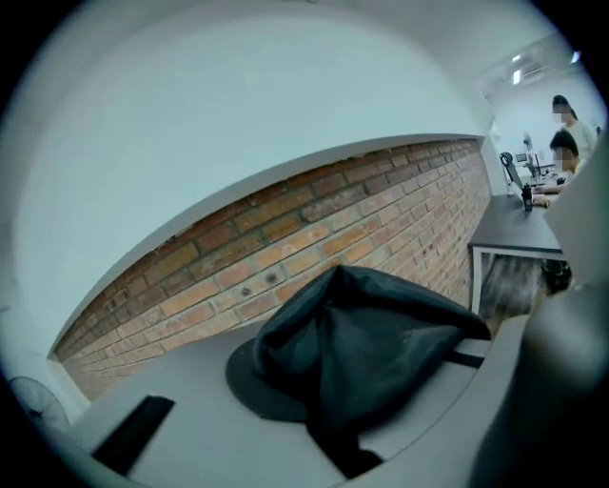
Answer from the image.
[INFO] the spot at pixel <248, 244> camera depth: 14.8 in
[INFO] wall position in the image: <314, 229>
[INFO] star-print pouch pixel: star-print pouch not visible
